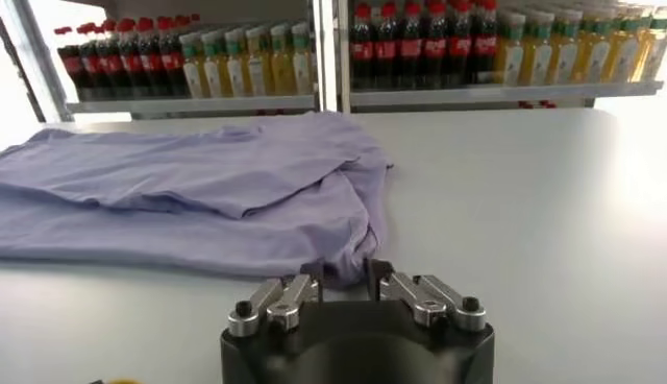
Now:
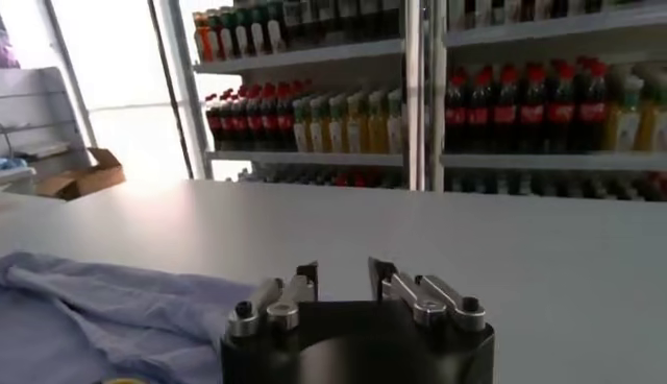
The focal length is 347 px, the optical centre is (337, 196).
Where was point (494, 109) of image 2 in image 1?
[401, 42]
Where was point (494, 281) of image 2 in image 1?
[447, 181]
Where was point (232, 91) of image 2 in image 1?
[94, 24]
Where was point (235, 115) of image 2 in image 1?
[102, 54]
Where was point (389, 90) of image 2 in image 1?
[292, 23]
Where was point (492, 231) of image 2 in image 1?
[429, 141]
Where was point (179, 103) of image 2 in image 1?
[19, 47]
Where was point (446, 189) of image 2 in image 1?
hidden
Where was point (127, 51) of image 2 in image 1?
out of view
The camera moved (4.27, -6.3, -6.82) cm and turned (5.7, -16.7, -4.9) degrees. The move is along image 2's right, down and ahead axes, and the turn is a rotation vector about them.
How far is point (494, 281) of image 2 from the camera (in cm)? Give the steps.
Match in image 1: (447, 181)
Lens distortion: small
Without the rotation = (447, 181) rotated by (-5.7, 16.7, 4.9) degrees = (573, 232)
Shift in x = 573 - 494 = 79 px
Pixels from centre = 573 - 337 = 236 px
Depth = (focal length * move right - pixels from centre * move ahead) / shift = (347 * 4.27 - 236 * (-6.82)) / 79 = (1481.69 - (-1609.52)) / 79 = 3091.21 / 79 = 39.1 cm
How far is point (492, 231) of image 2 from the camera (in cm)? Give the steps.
Match in image 1: (429, 141)
Lens distortion: small
Without the rotation = (429, 141) rotated by (-5.7, 16.7, 4.9) degrees = (552, 185)
Shift in x = 552 - 492 = 60 px
Pixels from centre = 552 - 337 = 215 px
Depth = (focal length * move right - pixels from centre * move ahead) / shift = (347 * 4.27 - 215 * (-6.82)) / 60 = (1481.69 - (-1466.3)) / 60 = 2947.99 / 60 = 49.1 cm
